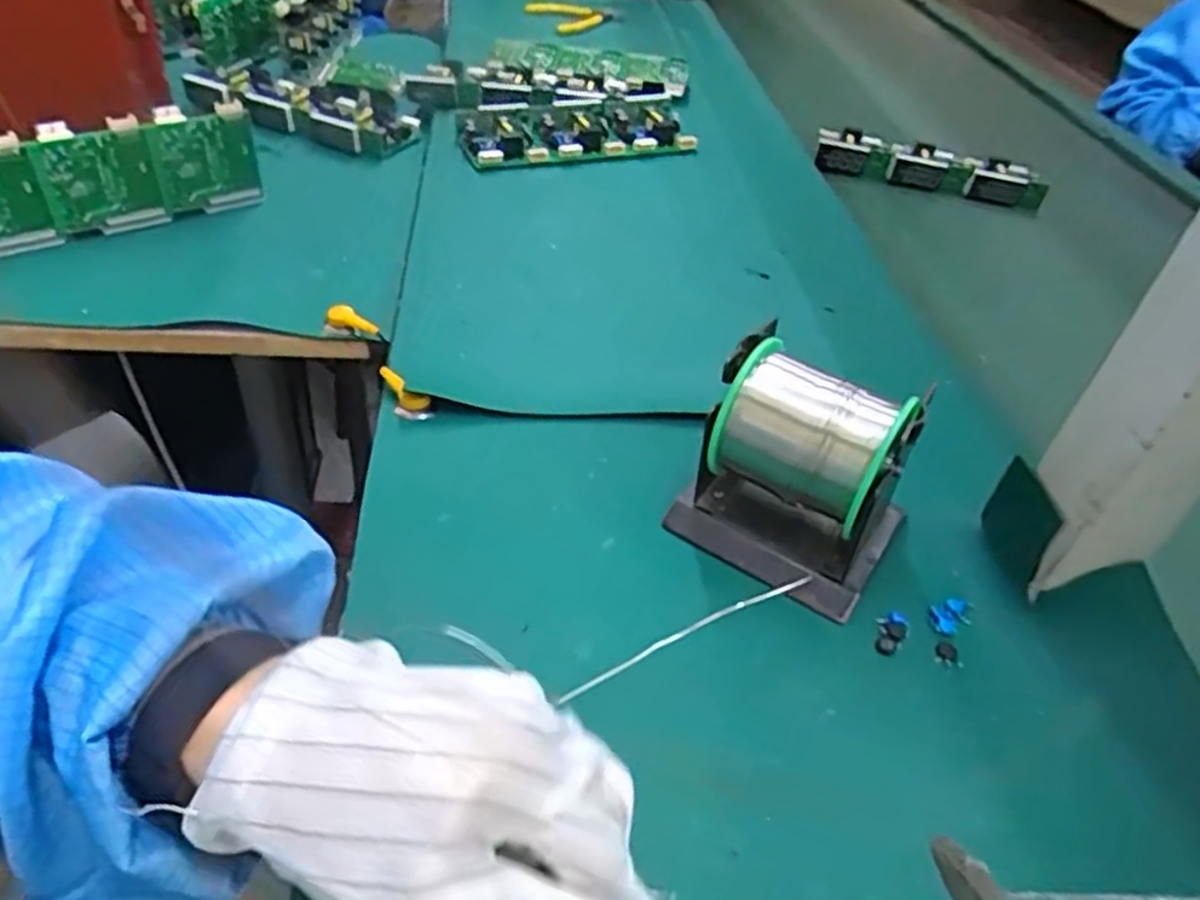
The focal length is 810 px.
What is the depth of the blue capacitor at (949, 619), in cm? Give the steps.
Edges: (928, 609), (971, 609)
True span ≈ 1.9 cm
Span in pixels = 971 − 928 = 43 px
Distance from the camera = focal length × true span / span in pixels = 810 × 1.9 / 43 = 35.8 cm
